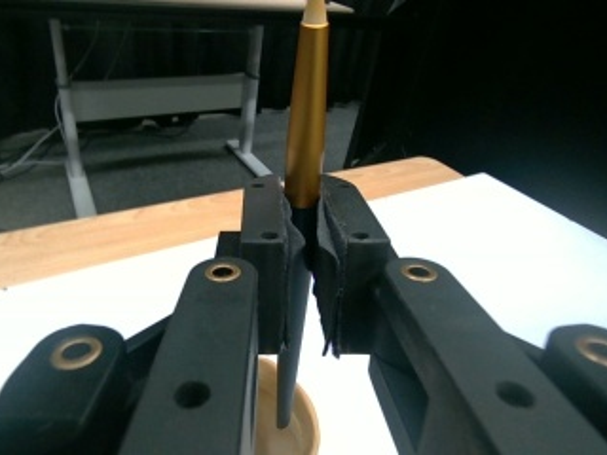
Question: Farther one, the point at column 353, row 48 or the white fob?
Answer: Not found.

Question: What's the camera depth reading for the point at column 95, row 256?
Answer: 0.36 meters.

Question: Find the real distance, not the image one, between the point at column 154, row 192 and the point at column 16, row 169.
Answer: 0.59 meters.

